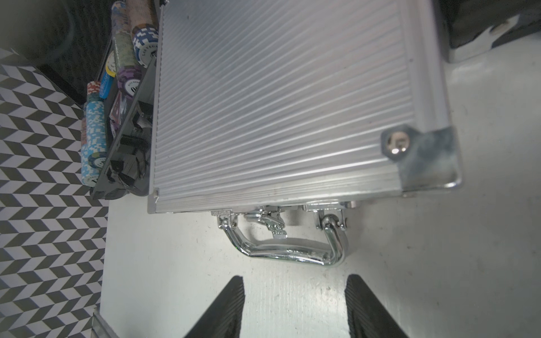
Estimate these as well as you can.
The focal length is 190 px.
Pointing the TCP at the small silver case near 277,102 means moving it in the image up.
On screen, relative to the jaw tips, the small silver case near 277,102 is higher.
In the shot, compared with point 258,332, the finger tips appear higher.
